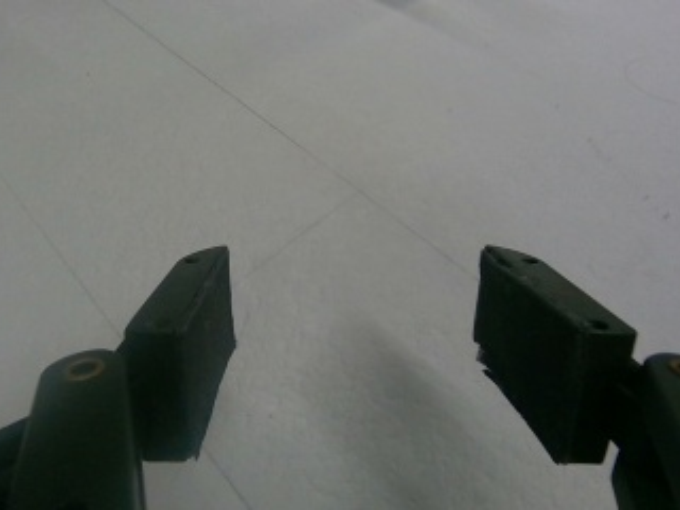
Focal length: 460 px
the spot at pixel x=268, y=32 z distance from camera (millimetres) ... 226
the spot at pixel x=134, y=164 camera depth (millimetres) ... 174
estimated 3D distance, the spot at pixel x=30, y=249 to the spot at pixel x=447, y=413 (millimetres) ... 143
distance between the spot at pixel x=406, y=98 and the spot at pixel x=653, y=126 (millimetres) ... 102
the spot at pixel x=30, y=249-to-spot at pixel x=406, y=98 depth gap (millimetres) ... 52
